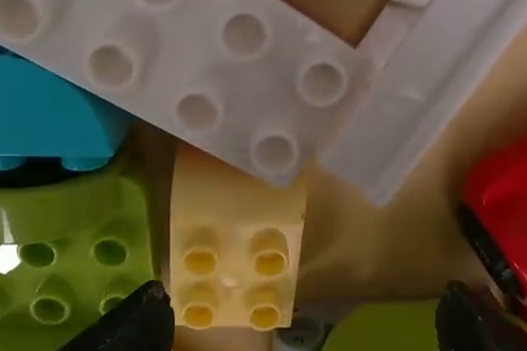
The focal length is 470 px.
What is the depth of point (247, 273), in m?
0.12
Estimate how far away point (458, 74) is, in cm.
8.2
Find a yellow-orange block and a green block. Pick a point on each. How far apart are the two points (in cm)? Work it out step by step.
Yellow-orange block: at (235, 226), depth ≈ 11.5 cm
Green block: at (13, 270), depth ≈ 11.1 cm
Gap across the image ≈ 5.3 cm
Depth gap = 11.5 − 11.1 = 0.4 cm
Straight-line distance = √(gap across the image² + depth gap²) = √(5.3² + 0.4²) = 5.3 cm
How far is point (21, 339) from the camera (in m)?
0.12
